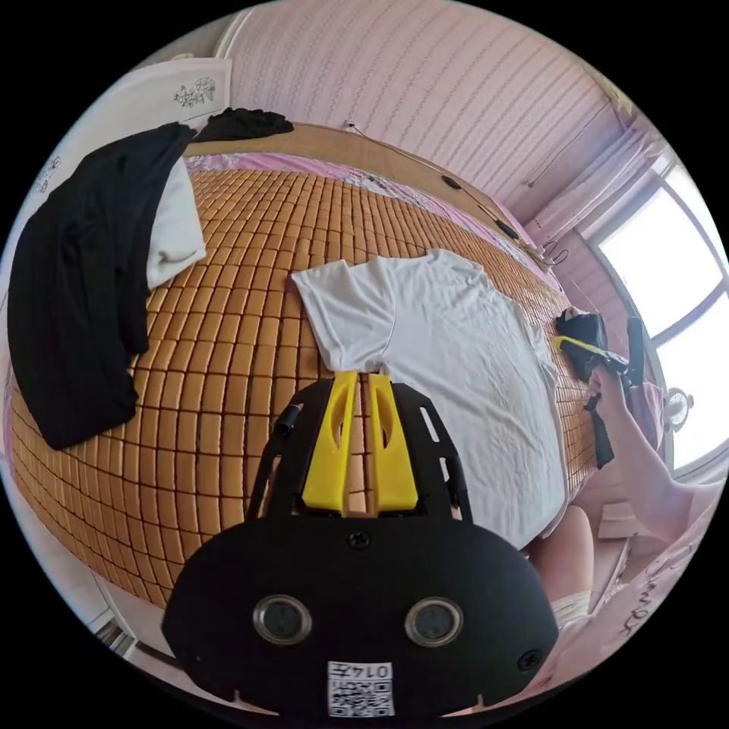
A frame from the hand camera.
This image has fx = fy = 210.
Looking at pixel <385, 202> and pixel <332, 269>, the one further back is pixel <385, 202>.
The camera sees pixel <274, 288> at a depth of 0.26 m.
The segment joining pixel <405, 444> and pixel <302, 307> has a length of 0.24 m.
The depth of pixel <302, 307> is 0.27 m.
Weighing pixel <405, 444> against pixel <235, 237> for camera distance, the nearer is pixel <405, 444>.
